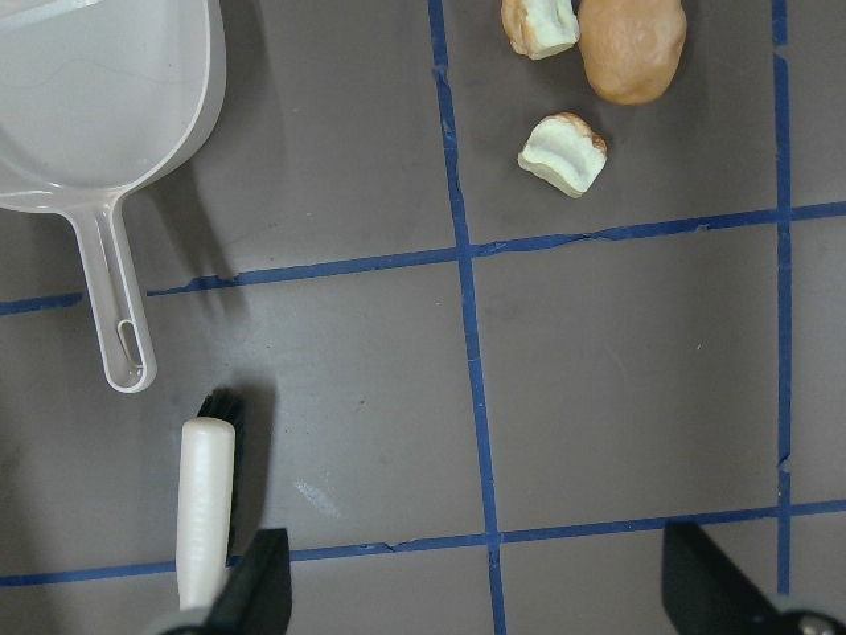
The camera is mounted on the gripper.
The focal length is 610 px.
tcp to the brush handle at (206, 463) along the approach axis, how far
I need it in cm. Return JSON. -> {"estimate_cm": 27.7}
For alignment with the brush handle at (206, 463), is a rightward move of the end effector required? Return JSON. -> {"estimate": false}
